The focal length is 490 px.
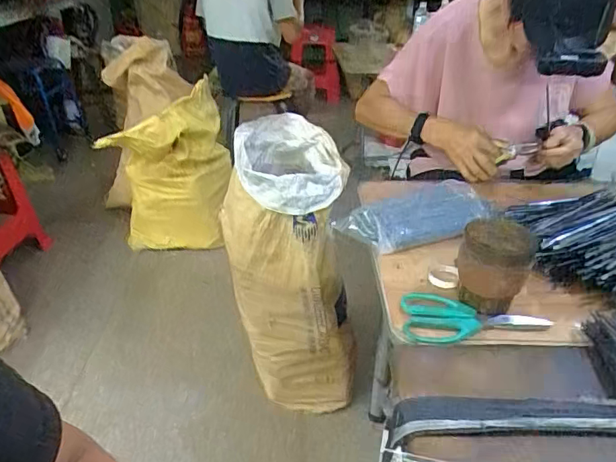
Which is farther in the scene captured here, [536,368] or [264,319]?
[264,319]

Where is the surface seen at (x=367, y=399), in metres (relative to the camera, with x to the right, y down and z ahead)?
(0.147, 0.419, 1.220)

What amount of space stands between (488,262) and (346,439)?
2.466 feet

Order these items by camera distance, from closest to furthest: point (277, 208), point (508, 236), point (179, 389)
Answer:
1. point (508, 236)
2. point (277, 208)
3. point (179, 389)

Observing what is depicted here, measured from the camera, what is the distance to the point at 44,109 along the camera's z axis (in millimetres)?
2455

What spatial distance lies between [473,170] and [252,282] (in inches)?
20.34

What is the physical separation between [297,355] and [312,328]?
10.4cm

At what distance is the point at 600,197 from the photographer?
0.79 m

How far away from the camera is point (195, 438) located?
1188 mm

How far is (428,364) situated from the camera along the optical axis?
22.10 inches

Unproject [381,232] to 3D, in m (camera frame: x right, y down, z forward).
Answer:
(0.114, 0.003, 0.768)

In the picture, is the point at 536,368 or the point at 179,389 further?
the point at 179,389

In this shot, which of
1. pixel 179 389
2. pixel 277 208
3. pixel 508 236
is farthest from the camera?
pixel 179 389

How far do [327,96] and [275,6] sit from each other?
0.54 metres

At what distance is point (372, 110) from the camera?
1.11 metres

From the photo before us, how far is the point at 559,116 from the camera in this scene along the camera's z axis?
1.21 m

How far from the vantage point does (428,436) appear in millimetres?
478

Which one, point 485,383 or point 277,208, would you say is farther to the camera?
point 277,208

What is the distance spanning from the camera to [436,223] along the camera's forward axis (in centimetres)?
78.5

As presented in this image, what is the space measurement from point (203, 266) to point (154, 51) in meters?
0.76

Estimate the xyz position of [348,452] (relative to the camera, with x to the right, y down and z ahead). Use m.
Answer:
(0.095, 0.515, 1.143)

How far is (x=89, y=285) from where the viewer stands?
5.931 ft

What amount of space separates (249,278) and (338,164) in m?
0.33
